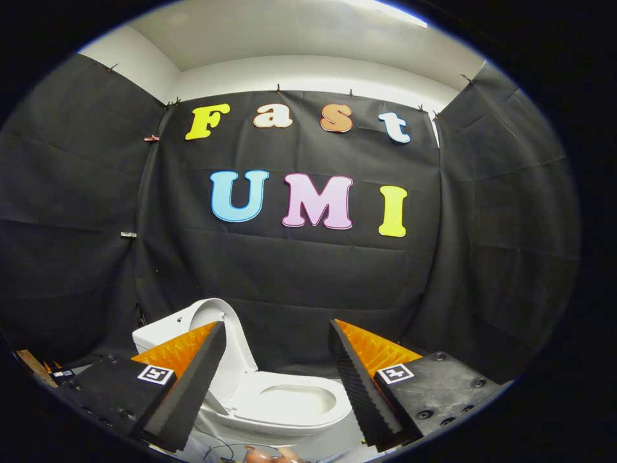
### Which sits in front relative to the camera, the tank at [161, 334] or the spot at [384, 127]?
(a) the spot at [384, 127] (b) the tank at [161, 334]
(b)

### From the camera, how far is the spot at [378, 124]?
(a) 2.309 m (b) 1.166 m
(b)

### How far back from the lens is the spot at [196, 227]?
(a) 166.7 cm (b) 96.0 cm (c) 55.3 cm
(b)

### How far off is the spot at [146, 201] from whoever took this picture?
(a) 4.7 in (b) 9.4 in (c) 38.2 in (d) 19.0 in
(c)

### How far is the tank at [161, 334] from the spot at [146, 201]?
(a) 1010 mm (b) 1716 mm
(a)

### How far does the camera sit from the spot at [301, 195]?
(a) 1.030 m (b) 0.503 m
(a)

